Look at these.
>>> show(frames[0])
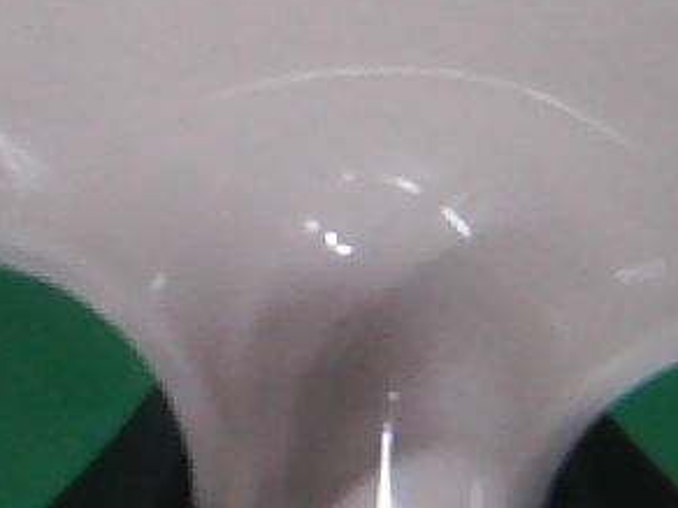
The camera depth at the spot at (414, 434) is 10.0 centimeters.
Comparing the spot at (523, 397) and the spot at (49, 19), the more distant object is the spot at (49, 19).
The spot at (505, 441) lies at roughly 12.5 centimeters from the camera.
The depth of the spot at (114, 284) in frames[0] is 13.3 centimeters.
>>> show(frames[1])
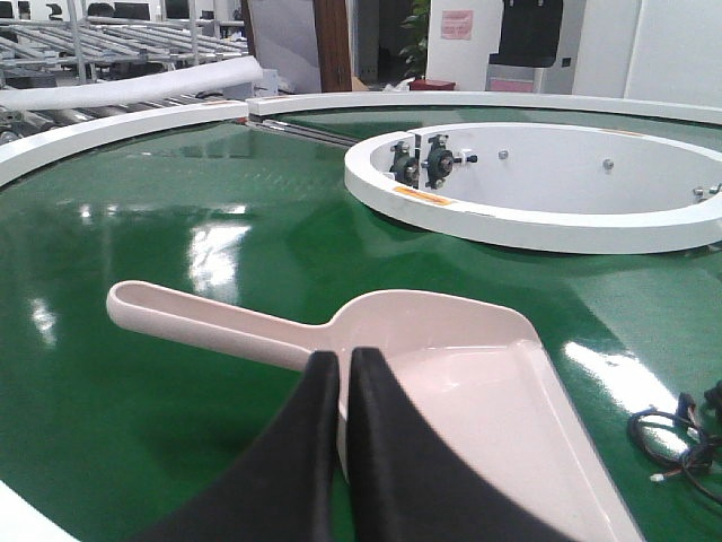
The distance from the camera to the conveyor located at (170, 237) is 63.6 centimeters.
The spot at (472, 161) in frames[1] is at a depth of 111.4 centimeters.
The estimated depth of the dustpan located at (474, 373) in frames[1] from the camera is 39.1 centimeters.
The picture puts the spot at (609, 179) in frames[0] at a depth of 11.1 centimeters.
